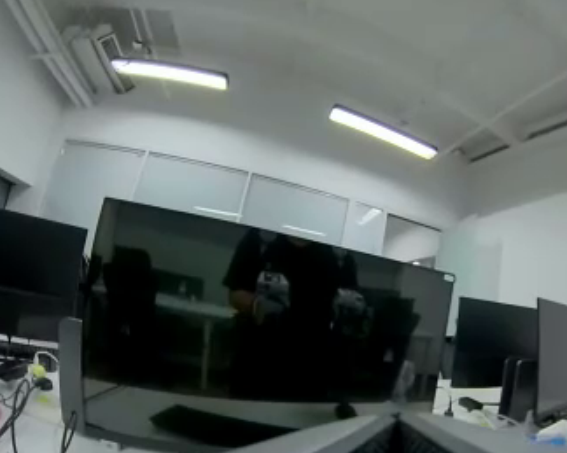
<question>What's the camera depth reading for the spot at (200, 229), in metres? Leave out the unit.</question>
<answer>0.40</answer>
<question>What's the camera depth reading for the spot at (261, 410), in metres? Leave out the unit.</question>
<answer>0.35</answer>
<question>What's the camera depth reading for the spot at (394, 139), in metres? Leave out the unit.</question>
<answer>2.46</answer>
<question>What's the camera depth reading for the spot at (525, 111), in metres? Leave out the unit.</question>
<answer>2.10</answer>
